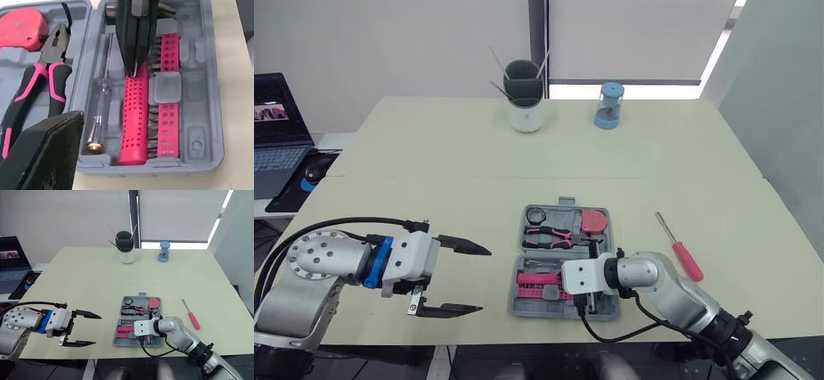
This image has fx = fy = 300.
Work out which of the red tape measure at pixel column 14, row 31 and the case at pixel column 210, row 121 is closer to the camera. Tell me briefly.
The nearer one is the case.
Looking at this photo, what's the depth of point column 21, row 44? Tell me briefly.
Maybe 32.0 centimetres.
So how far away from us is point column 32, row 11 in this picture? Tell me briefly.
About 33.9 centimetres from the camera.
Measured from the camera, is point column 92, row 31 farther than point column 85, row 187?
Yes.
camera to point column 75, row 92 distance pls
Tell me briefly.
Estimated at 26.7 centimetres.
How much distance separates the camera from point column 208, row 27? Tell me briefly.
Around 26.9 centimetres.
